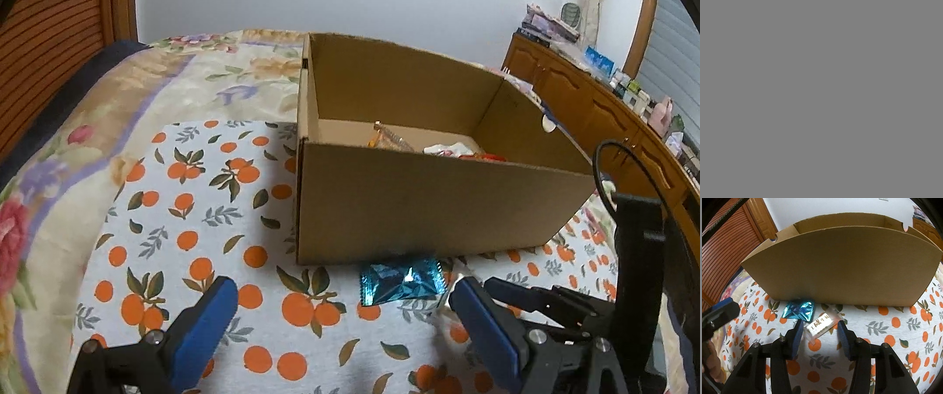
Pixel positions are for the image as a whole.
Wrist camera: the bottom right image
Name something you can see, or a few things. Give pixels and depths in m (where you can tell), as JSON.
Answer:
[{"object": "shiny blue packet", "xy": [798, 311], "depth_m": 0.158}, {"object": "open cardboard box", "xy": [837, 266], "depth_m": 0.089}, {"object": "clear-and-white packet", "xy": [821, 326]}, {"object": "louvred wooden door", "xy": [724, 243]}]

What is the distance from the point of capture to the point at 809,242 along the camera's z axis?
0.071m

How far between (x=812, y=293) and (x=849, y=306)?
6.7 centimetres

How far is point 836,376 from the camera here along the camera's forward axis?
92 millimetres

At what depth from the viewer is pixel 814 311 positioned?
0.540 feet

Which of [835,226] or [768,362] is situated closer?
[768,362]

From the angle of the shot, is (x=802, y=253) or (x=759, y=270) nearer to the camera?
(x=802, y=253)

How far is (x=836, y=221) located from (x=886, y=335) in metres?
0.312

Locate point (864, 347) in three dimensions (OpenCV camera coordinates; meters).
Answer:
(0.038, 0.042, 0.064)

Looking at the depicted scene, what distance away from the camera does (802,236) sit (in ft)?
0.218

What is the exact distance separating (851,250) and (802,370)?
0.537ft

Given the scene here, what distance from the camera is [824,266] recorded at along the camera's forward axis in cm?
9.3

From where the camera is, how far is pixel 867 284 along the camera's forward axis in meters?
0.101

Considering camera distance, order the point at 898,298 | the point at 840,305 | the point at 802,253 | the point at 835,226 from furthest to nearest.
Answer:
the point at 835,226, the point at 840,305, the point at 898,298, the point at 802,253

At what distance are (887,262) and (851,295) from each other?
7.1 cm

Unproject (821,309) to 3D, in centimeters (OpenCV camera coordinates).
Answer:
(0.2, 2.1, 16.3)

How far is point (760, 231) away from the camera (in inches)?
22.53

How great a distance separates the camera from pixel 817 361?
0.112 meters
